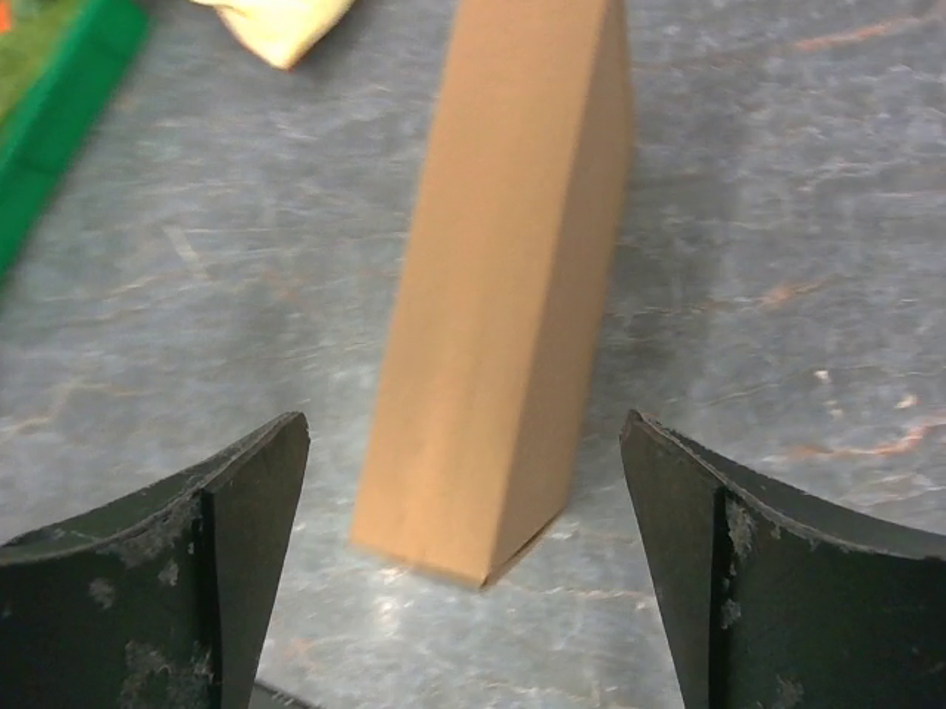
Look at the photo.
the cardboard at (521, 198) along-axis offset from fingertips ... 115 mm.
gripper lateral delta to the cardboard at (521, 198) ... Right: 24 mm.
